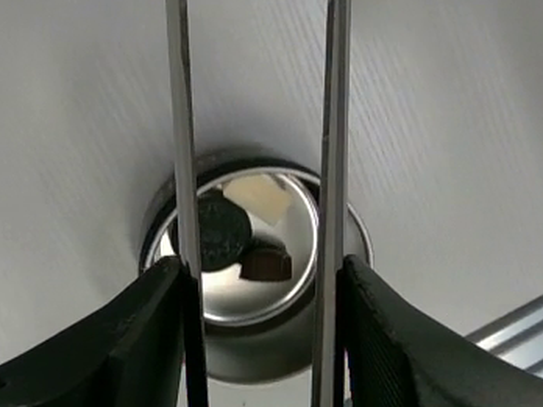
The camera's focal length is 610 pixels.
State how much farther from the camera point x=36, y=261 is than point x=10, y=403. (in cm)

27.5 centimeters

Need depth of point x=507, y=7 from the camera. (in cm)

36.7 centimeters

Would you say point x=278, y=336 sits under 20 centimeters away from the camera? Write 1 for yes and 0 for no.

0

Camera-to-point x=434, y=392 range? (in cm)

7.2 centimeters

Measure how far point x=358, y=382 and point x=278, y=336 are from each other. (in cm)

23.7 centimeters

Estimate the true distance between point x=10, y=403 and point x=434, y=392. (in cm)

4.7 centimeters

